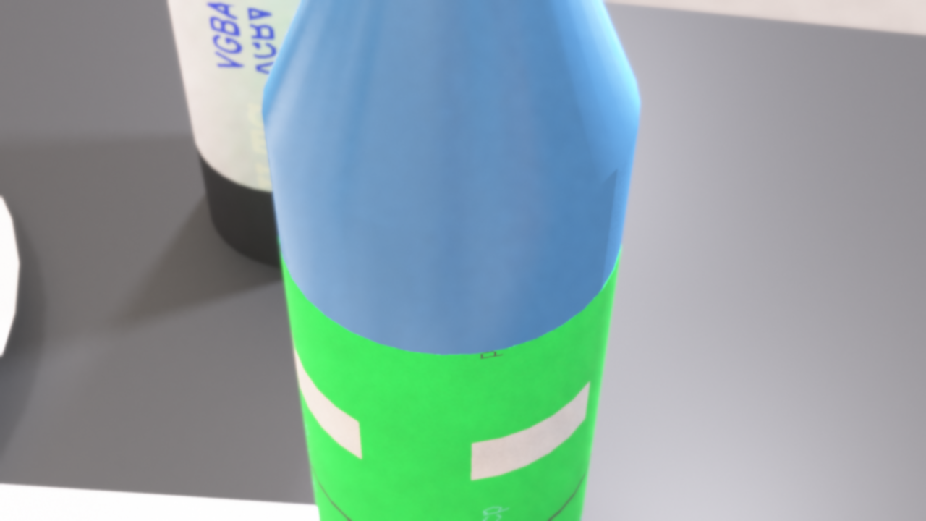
| depth of the spot at pixel column 479, row 105 (cm) | 22.8 |
| camera range to the spot at pixel column 272, row 220 (cm) | 46.3 |
| which nearer the spot at pixel column 906, row 363 vs the spot at pixel column 585, row 64 | spot at pixel column 585, row 64 |
| the spot at pixel column 631, row 45 observed depth (cm) | 57.1 |
| deeper of the spot at pixel column 482, row 66 and the spot at pixel column 440, row 448 | spot at pixel column 440, row 448 |
